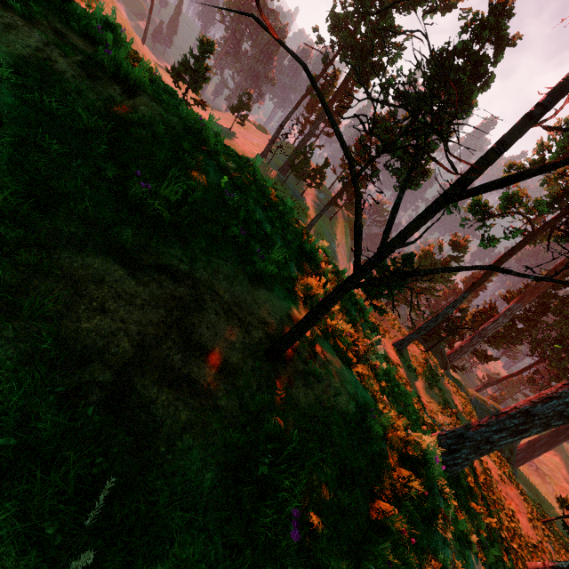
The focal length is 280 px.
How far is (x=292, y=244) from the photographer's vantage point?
6.61 metres

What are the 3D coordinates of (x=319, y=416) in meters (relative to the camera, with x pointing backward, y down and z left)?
(-3.35, 1.56, -0.41)

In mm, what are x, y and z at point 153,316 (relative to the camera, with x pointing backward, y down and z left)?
(-2605, 297, 1201)

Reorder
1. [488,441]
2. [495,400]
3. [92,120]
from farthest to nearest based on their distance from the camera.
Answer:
1. [495,400]
2. [488,441]
3. [92,120]

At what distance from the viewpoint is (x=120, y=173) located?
3.14 metres

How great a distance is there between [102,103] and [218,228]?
197 centimetres

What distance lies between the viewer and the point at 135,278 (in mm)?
2715

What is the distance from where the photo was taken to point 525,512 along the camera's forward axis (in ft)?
45.9

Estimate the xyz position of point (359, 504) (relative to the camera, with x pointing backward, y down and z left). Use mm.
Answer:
(-3154, 2440, -833)

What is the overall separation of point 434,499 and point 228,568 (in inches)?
149

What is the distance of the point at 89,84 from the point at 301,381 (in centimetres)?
442

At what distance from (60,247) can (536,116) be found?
3.54 meters

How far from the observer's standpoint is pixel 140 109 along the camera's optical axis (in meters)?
3.85

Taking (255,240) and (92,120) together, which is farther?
(255,240)

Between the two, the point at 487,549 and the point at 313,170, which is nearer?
the point at 487,549

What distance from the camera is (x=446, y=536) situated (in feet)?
13.3

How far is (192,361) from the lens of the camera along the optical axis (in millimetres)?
2604

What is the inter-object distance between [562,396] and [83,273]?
11.8 m

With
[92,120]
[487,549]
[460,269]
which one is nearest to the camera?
[460,269]

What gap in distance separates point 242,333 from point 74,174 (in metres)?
2.35

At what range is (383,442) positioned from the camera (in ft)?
13.0

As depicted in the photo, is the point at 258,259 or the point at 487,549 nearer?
the point at 258,259

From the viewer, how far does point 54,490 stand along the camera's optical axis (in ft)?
4.95
